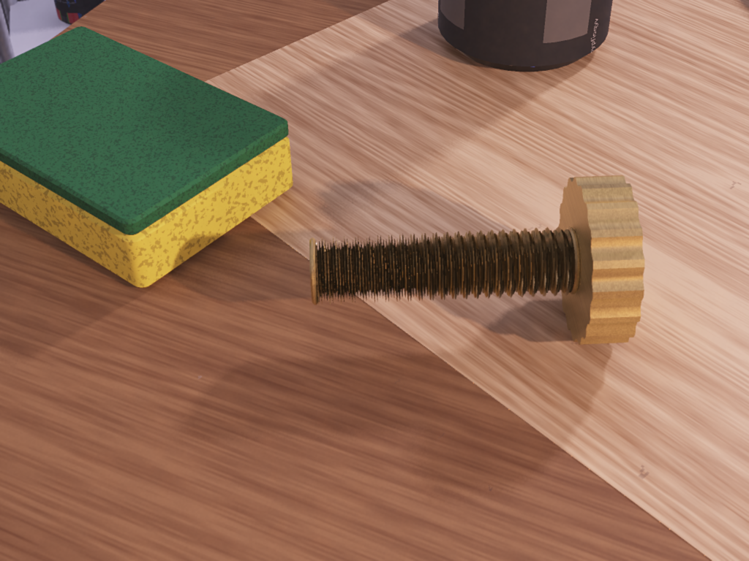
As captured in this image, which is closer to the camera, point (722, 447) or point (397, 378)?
point (722, 447)

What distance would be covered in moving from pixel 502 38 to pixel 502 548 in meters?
0.223

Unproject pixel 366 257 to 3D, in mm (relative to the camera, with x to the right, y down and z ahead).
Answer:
(-2, -6, 298)

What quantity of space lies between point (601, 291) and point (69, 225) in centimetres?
16.9

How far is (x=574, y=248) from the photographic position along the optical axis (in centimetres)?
29.6

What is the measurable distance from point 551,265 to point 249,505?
4.15 inches

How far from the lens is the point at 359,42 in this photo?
450 millimetres

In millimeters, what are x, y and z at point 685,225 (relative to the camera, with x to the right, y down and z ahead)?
(103, -18, 353)

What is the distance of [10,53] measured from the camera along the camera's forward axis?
1.515 meters

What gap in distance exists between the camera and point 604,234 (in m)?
0.281

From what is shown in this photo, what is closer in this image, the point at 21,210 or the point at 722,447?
the point at 722,447

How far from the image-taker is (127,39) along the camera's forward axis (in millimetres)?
455

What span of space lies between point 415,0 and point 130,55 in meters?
0.146

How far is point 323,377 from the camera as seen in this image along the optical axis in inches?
12.00

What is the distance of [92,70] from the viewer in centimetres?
38.1

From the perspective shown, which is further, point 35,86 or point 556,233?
point 35,86

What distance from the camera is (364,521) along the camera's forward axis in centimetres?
26.7
